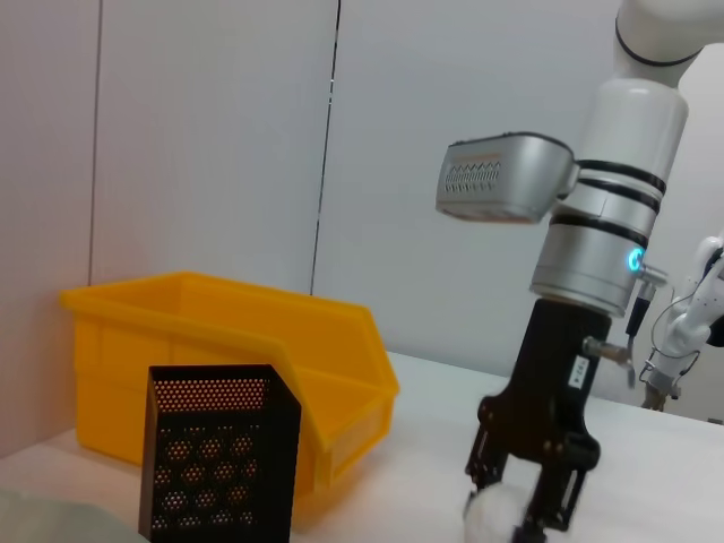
(1) Is pixel (683,206) more than 180 centimeters from where the picture was taken? Reply YES or NO.
Solution: YES
(2) which is deeper pixel (421,216) or pixel (251,298)
Solution: Pixel (421,216).
(3) At what distance from the camera does pixel (39,454) appear?
Solution: Around 50.7 centimeters.
(4) Tell me how far it is between pixel (251,298) and pixel (39,454).
Solution: About 19.6 centimeters, straight-line.
(5) Where along the depth axis is pixel (699,208), counting from the camera?
Solution: I'd say 237.8 centimeters.
